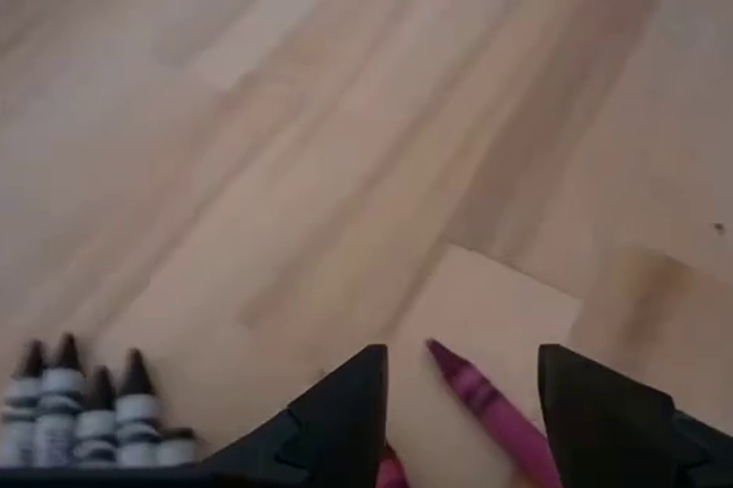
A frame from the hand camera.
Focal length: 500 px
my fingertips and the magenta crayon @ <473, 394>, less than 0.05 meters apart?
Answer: Yes.
